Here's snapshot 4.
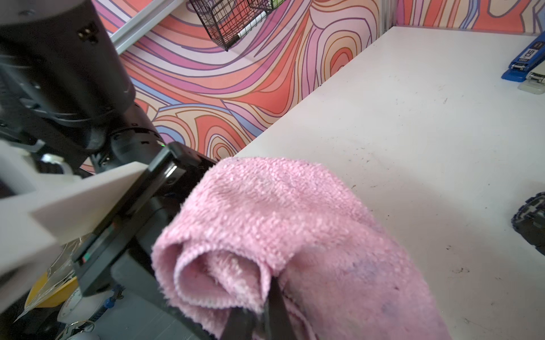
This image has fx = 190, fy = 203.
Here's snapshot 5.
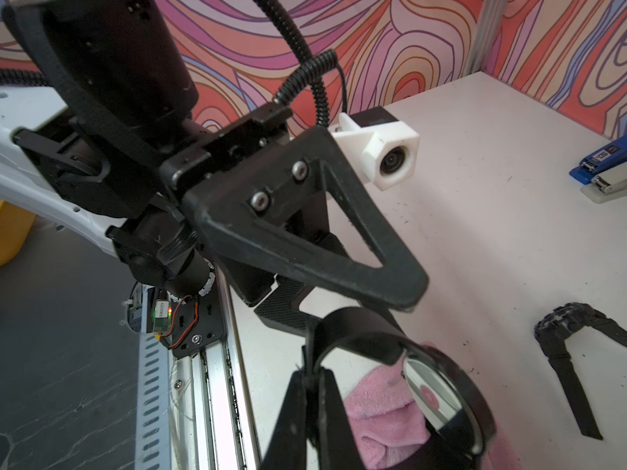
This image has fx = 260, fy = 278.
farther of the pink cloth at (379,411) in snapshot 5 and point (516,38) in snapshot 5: point (516,38) in snapshot 5
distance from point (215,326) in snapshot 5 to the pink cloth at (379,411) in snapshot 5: 23.0 centimetres
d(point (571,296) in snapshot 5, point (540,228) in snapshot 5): 10.3 centimetres
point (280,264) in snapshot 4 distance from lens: 6.8 centimetres
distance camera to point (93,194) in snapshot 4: 8.8 centimetres
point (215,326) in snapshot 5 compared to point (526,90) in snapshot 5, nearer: point (215,326) in snapshot 5
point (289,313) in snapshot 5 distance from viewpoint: 15.1 centimetres
